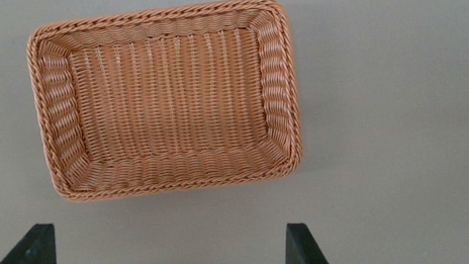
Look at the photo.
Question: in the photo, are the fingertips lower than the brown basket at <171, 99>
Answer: yes

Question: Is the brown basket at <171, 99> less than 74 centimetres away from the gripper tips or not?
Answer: yes

